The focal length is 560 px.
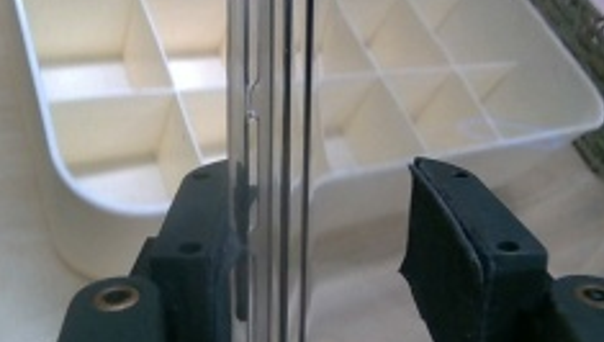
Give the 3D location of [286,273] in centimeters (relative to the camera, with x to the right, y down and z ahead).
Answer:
(-0.3, 1.7, 9.1)

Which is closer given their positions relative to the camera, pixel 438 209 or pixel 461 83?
pixel 438 209

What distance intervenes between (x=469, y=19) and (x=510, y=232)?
1.096 ft

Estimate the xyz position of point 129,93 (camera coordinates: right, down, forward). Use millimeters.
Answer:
(-70, -31, 223)

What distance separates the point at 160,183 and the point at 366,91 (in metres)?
0.122

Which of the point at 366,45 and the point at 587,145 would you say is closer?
the point at 366,45

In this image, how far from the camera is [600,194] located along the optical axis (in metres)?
0.407

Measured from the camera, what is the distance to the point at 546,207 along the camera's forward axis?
14.76 inches

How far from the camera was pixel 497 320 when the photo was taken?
0.075m

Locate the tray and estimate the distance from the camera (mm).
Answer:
[114,27], 272 mm

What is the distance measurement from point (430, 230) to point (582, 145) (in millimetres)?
379

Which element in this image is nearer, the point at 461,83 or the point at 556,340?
the point at 556,340

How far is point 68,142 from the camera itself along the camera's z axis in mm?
230

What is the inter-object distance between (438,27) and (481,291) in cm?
35.5

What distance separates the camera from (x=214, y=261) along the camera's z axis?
7.4cm

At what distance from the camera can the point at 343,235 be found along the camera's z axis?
0.947 feet

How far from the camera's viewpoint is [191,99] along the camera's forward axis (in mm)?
240

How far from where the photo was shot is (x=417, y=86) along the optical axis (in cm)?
32.3
